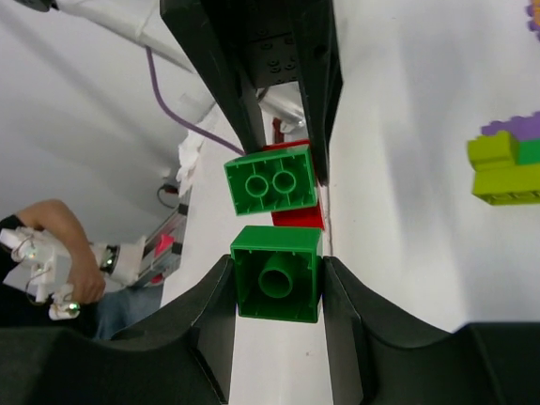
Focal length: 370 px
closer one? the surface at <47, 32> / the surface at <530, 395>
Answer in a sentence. In the depth comparison of the surface at <47, 32> and the surface at <530, 395>, the closer one is the surface at <530, 395>.
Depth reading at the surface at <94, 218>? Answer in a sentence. The distance between the camera and the surface at <94, 218> comes out to 166.3 cm.
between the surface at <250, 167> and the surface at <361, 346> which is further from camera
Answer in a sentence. Of the surface at <250, 167> and the surface at <361, 346>, the camera is farther from the surface at <250, 167>.
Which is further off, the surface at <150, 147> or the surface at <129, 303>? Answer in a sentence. As for the surface at <150, 147> and the surface at <129, 303>, the farther away is the surface at <150, 147>.
